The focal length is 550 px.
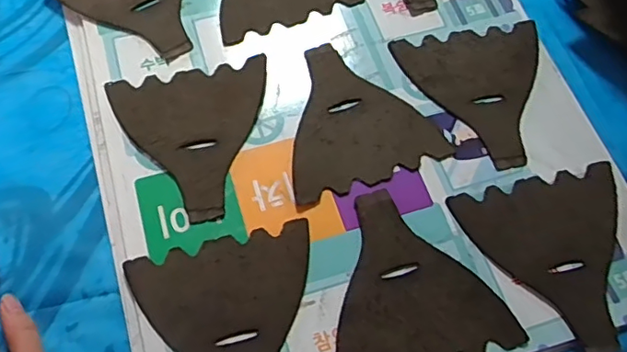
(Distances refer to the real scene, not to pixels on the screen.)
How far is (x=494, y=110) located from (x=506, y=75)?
3.9cm

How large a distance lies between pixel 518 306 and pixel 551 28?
0.855 feet

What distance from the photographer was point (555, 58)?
491mm

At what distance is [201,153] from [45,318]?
0.524ft

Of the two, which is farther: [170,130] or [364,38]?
[364,38]

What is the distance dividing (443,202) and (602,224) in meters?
0.124

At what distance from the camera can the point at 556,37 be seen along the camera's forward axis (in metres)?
0.501

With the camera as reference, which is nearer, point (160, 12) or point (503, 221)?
point (503, 221)

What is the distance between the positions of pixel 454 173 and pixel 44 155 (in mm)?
324

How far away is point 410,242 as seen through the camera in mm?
410

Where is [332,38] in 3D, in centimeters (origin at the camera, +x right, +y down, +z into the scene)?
(1.7, -12.1, 47.5)

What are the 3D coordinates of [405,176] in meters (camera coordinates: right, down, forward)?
(0.072, 0.000, 0.432)

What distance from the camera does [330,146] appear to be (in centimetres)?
43.6

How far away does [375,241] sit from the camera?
1.340 feet

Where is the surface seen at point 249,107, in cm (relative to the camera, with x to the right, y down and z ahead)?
(-5.3, -5.6, 44.0)

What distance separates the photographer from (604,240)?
16.77 inches

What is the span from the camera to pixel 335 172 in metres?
0.426

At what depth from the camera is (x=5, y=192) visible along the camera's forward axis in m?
0.409

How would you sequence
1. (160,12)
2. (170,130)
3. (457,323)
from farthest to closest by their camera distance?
(160,12), (170,130), (457,323)

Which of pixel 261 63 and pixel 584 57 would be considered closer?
pixel 261 63

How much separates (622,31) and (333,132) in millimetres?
265

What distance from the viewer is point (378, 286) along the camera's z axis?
15.52 inches

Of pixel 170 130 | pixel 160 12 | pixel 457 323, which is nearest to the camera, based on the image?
pixel 457 323
